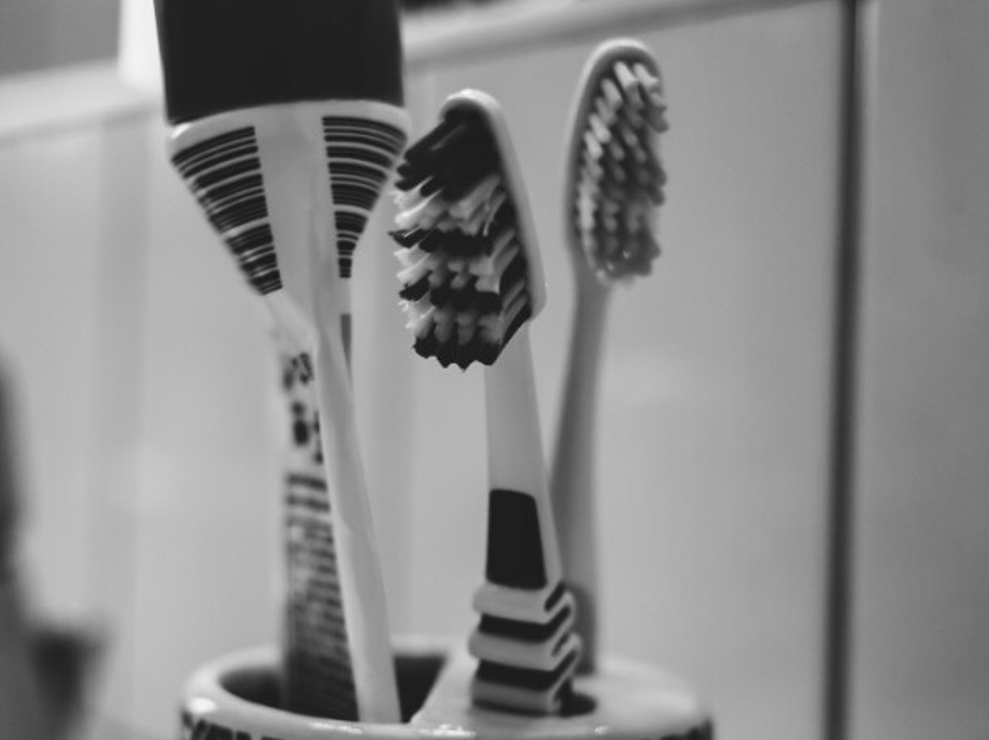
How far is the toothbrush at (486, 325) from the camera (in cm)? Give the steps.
Edges: (447, 101), (525, 714)
Physical size across the line of sight ≈ 8.8 cm
Size in the image = √((525 − 447)² + (714 − 101)²) = 618 px
Focal length ≈ 1970 px
Distance = focal length × physical size / size in the image = 1970 × 8.8 / 618 = 28.1 cm
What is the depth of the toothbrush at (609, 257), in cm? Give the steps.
Edges: (621, 40), (593, 669)
Physical size across the line of sight ≈ 10.9 cm
Size in the image = √((621 − 593)² + (669 − 40)²) = 630 px
Distance = focal length × physical size / size in the image = 1970 × 10.9 / 630 = 34.1 cm
